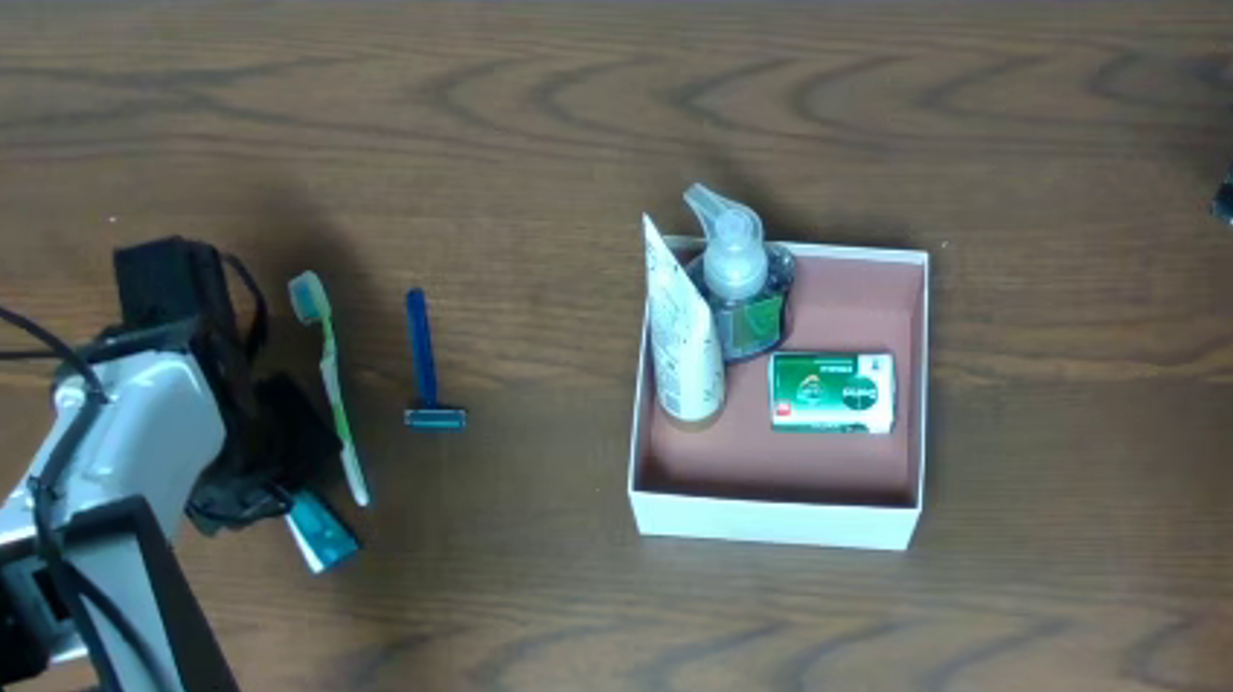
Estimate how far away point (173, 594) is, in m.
0.494
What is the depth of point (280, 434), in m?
0.814
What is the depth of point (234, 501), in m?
0.837
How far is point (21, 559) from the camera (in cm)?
49.3
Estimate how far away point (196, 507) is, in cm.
83.5
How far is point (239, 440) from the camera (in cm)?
74.4
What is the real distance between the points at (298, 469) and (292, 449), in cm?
1.3
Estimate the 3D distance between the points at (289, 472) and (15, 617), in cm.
34.5
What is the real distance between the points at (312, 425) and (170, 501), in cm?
27.0
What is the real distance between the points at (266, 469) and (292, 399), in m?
0.063
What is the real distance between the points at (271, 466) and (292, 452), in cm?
3.0
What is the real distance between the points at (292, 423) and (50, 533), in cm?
36.4
